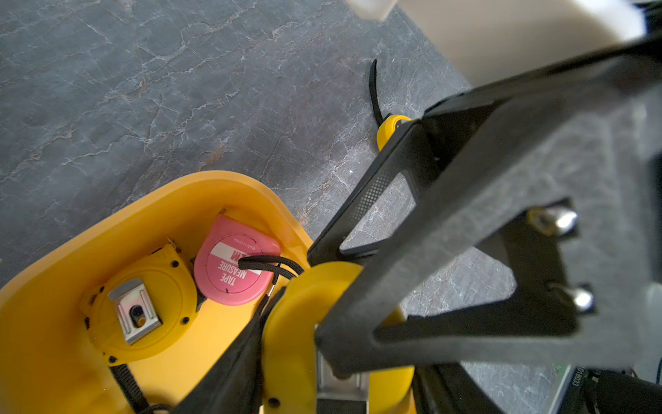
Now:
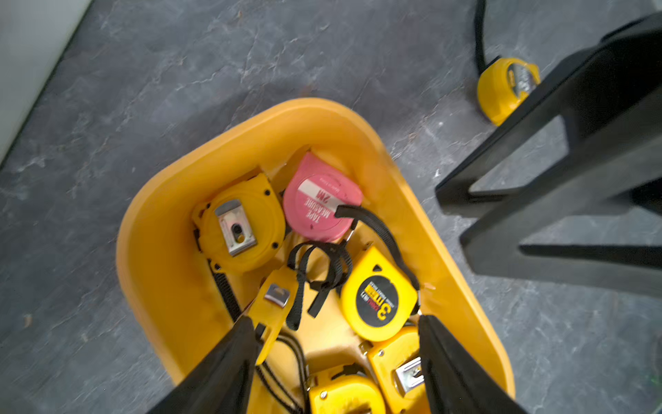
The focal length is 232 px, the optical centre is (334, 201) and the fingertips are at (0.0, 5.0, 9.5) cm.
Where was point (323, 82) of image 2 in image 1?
[235, 143]
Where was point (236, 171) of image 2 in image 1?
[137, 245]
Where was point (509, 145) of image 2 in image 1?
[364, 204]
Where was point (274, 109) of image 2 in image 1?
[172, 184]
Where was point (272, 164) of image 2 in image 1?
[183, 230]
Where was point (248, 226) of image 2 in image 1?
[151, 306]
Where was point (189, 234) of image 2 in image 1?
[76, 325]
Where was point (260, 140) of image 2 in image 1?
[162, 213]
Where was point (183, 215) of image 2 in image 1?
[68, 305]
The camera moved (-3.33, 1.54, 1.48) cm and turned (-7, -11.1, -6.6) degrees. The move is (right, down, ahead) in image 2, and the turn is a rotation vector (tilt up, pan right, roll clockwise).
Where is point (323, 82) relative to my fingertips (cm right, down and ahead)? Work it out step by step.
Match in image 1: (235, 143)
Lens distortion: small
Without the rotation = (235, 143) rotated by (7, 11.1, 6.6) degrees = (290, 108)
Disparity in x = 290 − 323 = -33 px
Pixels from centre = 290 − 334 = -44 px
Depth = (focal length × move right − pixels from centre × move ahead) / disparity = (232 × (-3.33) − (-44) × 1.48) / (-33) = (-772.56 − (-65.12)) / (-33) = -707.44 / (-33) = 21.4 cm
Right of the camera ≈ -1.0 cm
Down from the camera ≈ -10.3 cm
Offset = (right, down, depth) − fingertips = (-1.0, -10.3, 21.4) − (0.0, 5.0, 9.5) = (-1.0, -15.3, 11.9) cm
Would closing now pinch that exact spot? no
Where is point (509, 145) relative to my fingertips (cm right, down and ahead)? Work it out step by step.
Match in image 1: (364, 204)
Lens distortion: small
Without the rotation = (364, 204) rotated by (7, 11.1, 6.6) degrees = (413, 181)
Disparity in x = 413 − 509 = -96 px
Pixels from centre = 413 − 334 = 79 px
Depth = (focal length × move right − pixels from centre × move ahead) / disparity = (232 × (-3.33) − 79 × 1.48) / (-96) = (-772.56 − 116.92) / (-96) = -889.48 / (-96) = 9.3 cm
Right of the camera = (x − centre x) × depth / focal length = (509 − 334) × 9.3 / 232 = 7.0 cm
Down from the camera = (y − centre y) × depth / focal length = (145 − 201) × 9.3 / 232 = -2.2 cm
Offset = (right, down, depth) − fingertips = (7.0, -2.2, 9.3) − (0.0, 5.0, 9.5) = (7.0, -7.2, -0.2) cm
Would closing now pinch that exact spot? no
